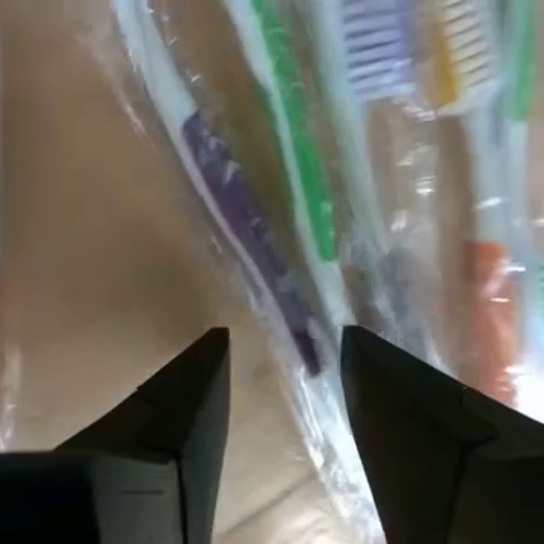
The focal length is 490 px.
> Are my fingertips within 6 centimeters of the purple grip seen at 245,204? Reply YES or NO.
YES
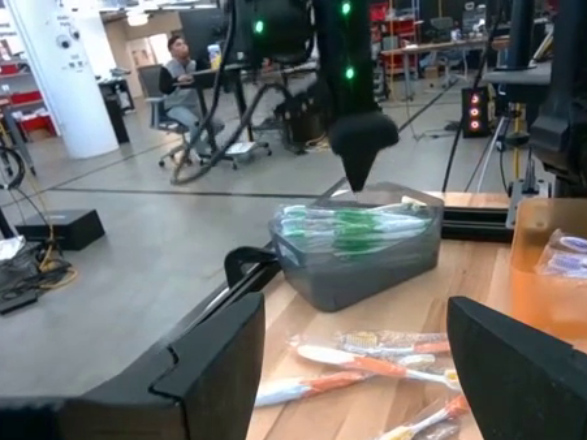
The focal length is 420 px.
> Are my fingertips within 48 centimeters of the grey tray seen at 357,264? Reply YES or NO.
YES
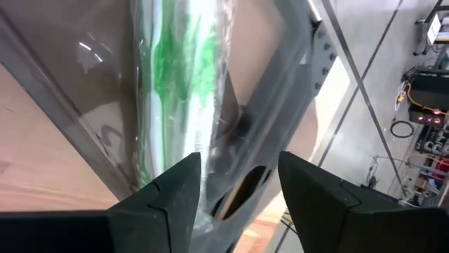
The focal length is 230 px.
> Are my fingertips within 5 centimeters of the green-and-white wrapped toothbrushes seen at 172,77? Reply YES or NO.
NO
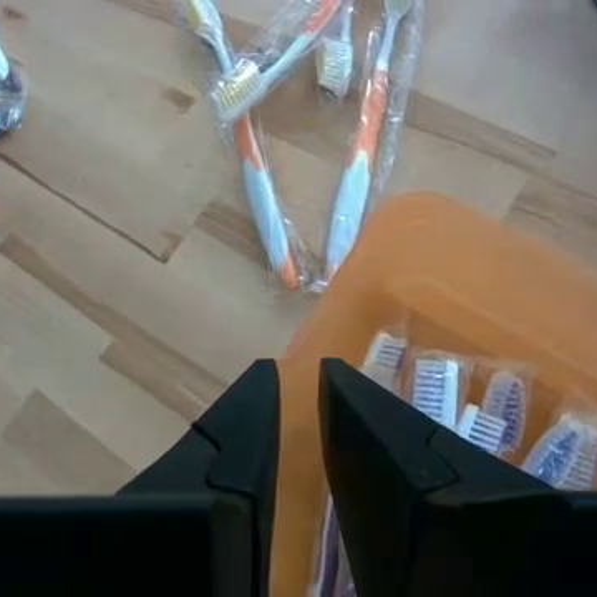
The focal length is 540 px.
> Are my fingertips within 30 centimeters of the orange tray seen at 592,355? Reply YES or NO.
YES
